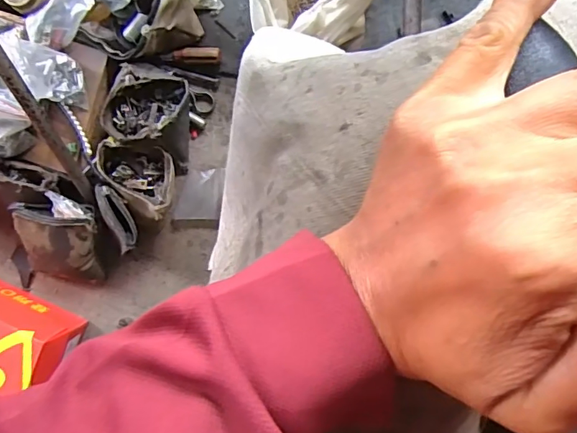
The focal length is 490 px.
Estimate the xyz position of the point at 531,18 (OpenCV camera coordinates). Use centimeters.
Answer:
(8.2, -6.7, 17.1)

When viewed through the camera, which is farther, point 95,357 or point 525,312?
point 95,357

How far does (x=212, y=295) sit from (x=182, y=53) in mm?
478

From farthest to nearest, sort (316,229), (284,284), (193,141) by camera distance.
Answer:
(193,141)
(316,229)
(284,284)

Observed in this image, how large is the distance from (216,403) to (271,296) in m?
0.042

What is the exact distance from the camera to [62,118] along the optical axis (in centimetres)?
56.0

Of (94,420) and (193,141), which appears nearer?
(94,420)

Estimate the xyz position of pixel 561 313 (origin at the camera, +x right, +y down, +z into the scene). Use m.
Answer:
(0.067, 0.024, 0.129)

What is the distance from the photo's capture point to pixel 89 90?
549 millimetres

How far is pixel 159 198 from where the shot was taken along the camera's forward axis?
0.565m

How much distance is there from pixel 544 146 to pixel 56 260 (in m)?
0.581

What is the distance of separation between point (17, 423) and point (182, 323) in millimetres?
67

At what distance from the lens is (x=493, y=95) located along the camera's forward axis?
0.166 meters

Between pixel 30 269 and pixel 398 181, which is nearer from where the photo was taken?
pixel 398 181

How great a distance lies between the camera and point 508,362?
140 millimetres

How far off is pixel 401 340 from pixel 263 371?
0.049 meters

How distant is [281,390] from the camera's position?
0.176m

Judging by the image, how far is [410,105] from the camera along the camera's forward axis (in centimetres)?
16.2

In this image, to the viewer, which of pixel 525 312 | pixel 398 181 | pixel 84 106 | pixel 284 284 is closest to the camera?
pixel 525 312

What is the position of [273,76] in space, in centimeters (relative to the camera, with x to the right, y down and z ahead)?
(-1.0, -8.7, 30.0)

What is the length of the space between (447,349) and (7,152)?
21.92 inches

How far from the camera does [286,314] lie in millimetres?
181

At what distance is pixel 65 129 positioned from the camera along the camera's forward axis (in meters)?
0.563
